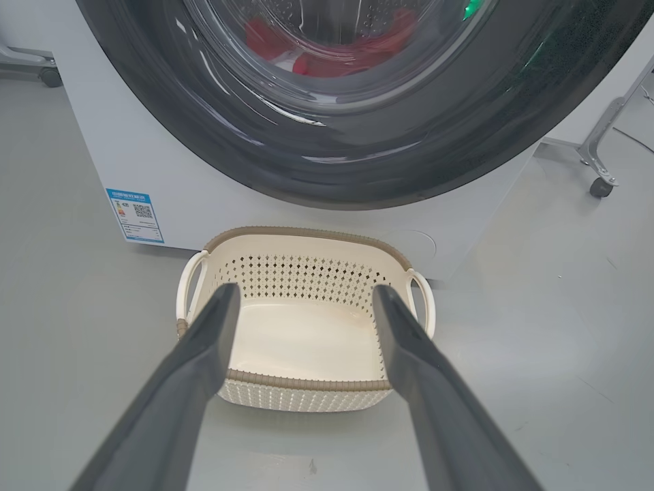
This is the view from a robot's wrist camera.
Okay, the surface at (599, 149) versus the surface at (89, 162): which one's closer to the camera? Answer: surface at (89, 162)
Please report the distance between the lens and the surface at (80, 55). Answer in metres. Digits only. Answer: 0.354
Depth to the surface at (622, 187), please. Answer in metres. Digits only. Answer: 1.082
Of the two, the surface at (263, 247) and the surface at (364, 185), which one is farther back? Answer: surface at (263, 247)
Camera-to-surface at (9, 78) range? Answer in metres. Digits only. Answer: 0.967
